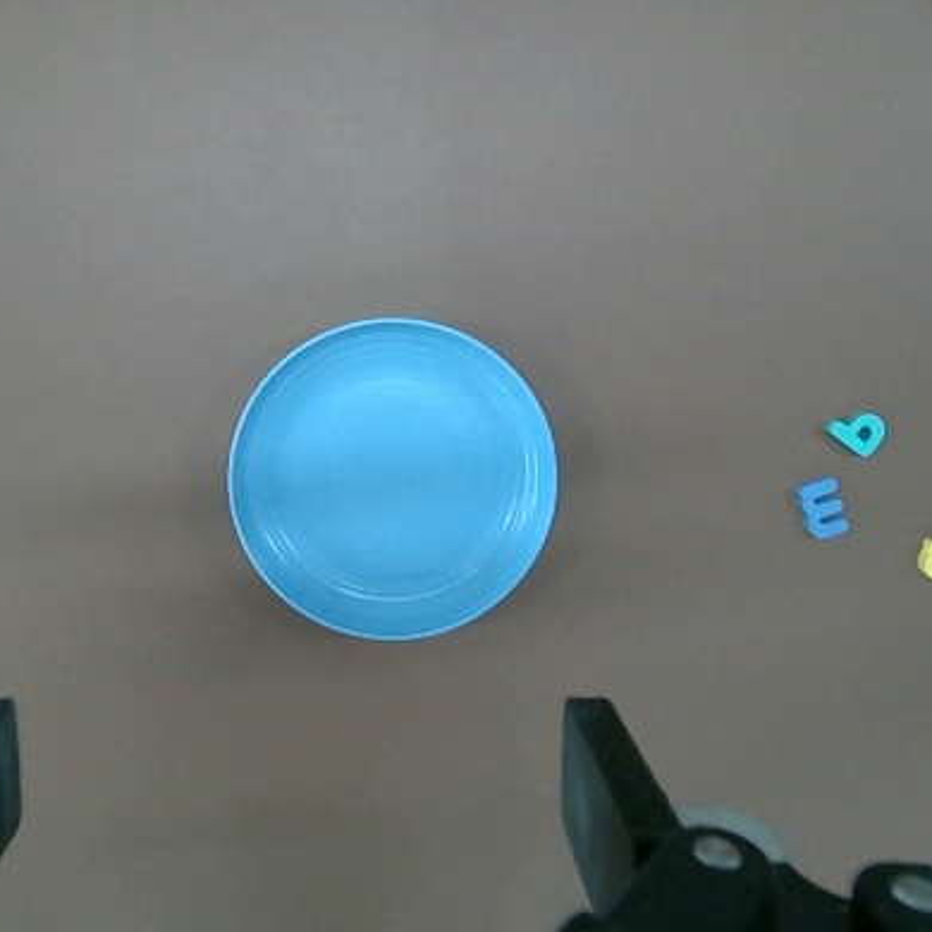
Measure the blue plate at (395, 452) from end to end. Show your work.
Real size ≈ 19.7 cm
Endpoints: (230, 479), (555, 479)
Size in pixels = 555 − 230 = 325 px
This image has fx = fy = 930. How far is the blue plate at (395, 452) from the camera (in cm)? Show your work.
Depth = focal length × real size / size in pixels = 930 × 19.7 / 325 = 56.4 cm
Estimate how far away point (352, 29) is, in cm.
55.7
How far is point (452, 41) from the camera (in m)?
0.558
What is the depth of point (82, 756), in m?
0.601
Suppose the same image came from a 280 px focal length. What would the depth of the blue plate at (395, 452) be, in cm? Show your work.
Depth = focal length × real size / size in pixels = 280 × 19.7 / 325 = 17.0 cm
